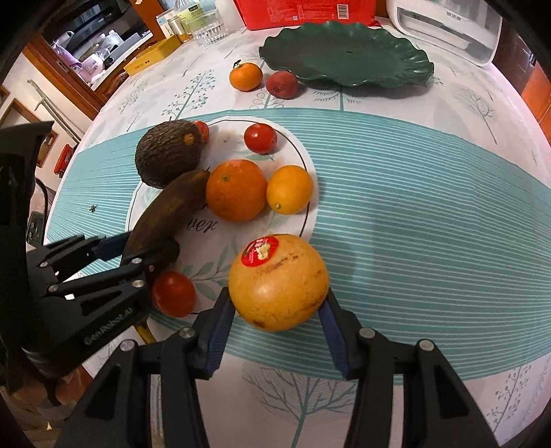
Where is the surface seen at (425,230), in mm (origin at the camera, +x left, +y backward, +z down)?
(-113, -130, -5)

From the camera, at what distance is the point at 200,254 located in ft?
0.533

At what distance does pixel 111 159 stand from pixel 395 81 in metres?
0.407

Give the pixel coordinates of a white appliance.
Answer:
[444, 27]

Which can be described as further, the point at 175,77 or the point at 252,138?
the point at 175,77

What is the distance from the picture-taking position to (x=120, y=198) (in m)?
0.210

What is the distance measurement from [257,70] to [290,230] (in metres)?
0.196

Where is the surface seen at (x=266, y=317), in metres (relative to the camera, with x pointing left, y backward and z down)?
(0.004, -0.089, 0.036)

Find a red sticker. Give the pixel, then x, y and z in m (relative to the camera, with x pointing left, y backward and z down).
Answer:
(260,251), at (0.007, -0.095, 0.007)

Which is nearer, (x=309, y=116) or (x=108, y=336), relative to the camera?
(x=108, y=336)

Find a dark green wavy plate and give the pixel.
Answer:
(344, 55)

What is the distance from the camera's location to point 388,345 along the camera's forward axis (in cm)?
6.5

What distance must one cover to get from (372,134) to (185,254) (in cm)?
19.6

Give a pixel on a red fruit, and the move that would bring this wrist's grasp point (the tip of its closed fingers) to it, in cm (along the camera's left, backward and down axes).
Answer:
[281, 84], offset (-0.4, -4.4, -19.1)

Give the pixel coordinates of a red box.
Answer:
(303, 12)

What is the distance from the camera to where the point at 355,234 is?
0.142 m

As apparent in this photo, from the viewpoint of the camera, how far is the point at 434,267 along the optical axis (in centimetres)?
12.2

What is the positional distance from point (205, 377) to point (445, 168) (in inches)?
8.89

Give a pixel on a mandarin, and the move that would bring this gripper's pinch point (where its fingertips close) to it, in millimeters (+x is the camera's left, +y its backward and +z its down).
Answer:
[245,77], offset (36, -60, -220)

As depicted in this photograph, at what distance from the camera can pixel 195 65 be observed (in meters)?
0.283

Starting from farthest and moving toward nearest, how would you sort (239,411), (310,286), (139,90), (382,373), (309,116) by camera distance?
(139,90) > (309,116) > (239,411) > (310,286) > (382,373)

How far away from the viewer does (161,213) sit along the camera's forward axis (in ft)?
0.471

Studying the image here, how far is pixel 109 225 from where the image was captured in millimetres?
203
